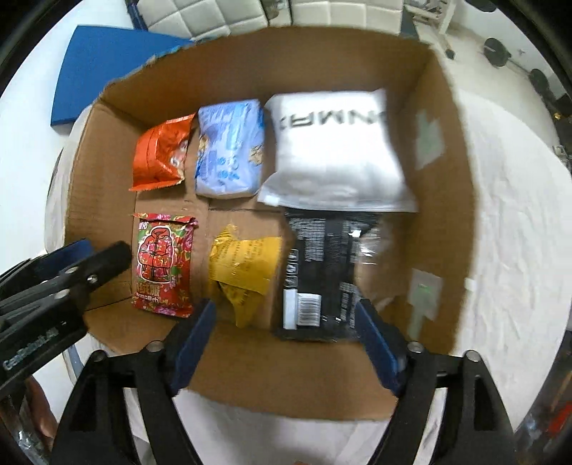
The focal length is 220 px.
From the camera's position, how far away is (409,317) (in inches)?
5.90

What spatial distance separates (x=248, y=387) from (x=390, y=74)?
0.848 ft

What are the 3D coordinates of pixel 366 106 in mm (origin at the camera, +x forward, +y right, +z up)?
(128, 60, 98)

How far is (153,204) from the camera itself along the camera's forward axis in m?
0.230

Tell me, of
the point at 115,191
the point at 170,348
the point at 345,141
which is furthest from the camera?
the point at 115,191

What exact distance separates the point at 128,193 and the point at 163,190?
0.179 ft

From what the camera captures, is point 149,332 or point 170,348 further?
point 149,332

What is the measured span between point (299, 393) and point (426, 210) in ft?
0.514

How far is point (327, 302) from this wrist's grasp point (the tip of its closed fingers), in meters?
0.059

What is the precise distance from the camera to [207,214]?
21.9 centimetres

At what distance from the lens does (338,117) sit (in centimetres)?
13.3

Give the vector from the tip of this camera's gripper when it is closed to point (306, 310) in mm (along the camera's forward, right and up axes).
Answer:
(50, 18, -20)

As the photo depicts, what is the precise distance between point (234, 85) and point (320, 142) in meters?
0.110

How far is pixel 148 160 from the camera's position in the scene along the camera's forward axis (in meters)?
0.176

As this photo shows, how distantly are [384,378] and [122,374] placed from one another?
0.099m

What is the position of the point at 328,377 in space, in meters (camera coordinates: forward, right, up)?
(0.135, 0.032, -0.096)

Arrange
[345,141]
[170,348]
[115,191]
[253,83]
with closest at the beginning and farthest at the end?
[170,348], [345,141], [253,83], [115,191]

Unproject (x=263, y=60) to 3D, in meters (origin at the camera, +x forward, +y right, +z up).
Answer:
(0.132, -0.016, 0.148)

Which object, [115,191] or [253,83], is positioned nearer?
[253,83]

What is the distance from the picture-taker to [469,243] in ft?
0.286

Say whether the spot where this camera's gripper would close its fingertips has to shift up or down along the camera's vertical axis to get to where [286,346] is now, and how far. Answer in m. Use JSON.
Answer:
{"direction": "down", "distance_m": 0.054}

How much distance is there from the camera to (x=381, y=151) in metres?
0.130

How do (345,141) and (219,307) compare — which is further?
(219,307)

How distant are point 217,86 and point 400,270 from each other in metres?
0.244

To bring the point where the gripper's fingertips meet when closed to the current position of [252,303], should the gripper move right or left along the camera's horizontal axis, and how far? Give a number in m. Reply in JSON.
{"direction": "left", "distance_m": 0.025}

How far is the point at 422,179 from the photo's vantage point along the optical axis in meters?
0.144

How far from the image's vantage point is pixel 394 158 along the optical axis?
132 mm
